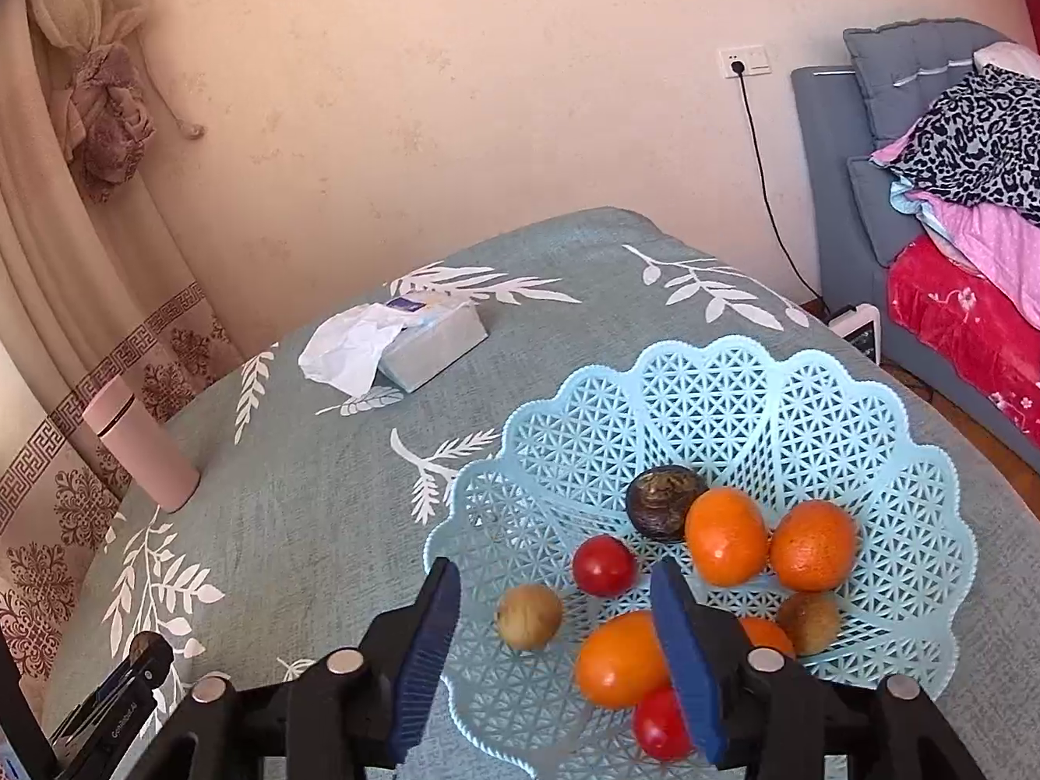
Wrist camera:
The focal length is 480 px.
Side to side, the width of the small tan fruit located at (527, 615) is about 2.6 cm.
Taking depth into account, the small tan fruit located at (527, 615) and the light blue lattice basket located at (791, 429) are 15.2 cm apart.
